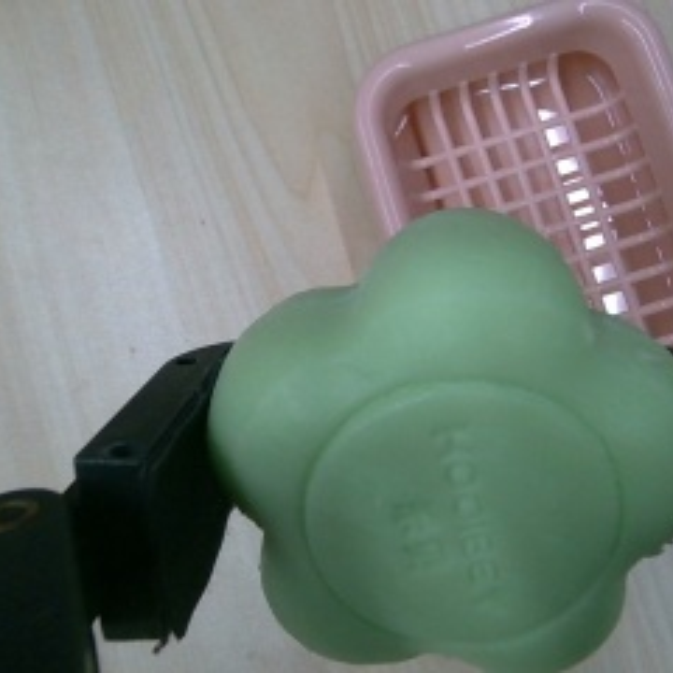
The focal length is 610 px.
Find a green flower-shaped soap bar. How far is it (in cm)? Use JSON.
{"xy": [464, 430], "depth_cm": 6.3}
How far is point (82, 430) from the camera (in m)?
0.187
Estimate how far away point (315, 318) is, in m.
0.072
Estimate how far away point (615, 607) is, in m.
0.073
